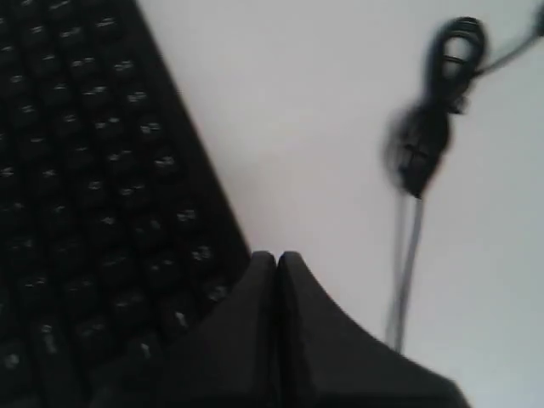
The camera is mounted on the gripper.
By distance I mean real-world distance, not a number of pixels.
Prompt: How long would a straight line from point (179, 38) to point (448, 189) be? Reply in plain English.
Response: Point (179, 38) and point (448, 189) are 17.4 cm apart.

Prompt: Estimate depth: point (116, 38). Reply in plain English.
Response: From the lens, point (116, 38) is about 23.0 cm away.

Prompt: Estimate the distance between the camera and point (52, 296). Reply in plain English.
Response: The z-distance from the camera to point (52, 296) is 19.1 cm.

